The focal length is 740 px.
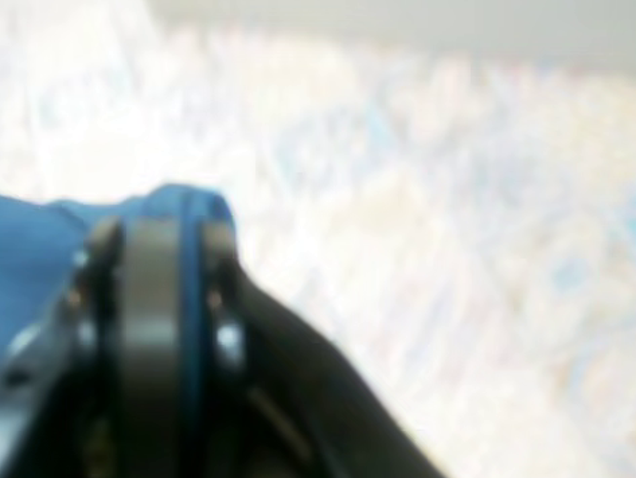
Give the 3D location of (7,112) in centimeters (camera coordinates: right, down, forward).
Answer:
(-28.1, -11.6, 63.9)

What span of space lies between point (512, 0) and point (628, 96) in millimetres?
107

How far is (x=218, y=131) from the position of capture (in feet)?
1.97

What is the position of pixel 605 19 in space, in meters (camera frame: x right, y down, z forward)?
(0.195, -0.152, 0.588)

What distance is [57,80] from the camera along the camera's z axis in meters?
0.66

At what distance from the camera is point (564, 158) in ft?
1.81

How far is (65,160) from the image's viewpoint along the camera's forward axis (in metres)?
0.59

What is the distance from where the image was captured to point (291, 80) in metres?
0.64

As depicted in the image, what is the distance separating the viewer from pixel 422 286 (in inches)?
19.12

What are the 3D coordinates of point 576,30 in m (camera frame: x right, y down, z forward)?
(0.180, -0.148, 0.600)

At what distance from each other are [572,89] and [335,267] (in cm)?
23.6

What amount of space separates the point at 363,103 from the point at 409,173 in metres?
0.09

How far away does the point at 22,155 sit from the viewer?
597 mm

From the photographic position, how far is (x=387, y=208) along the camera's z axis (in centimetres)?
53.2

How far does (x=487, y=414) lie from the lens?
0.43 metres

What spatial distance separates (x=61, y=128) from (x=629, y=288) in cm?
44.1

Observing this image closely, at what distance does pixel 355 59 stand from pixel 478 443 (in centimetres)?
35.2
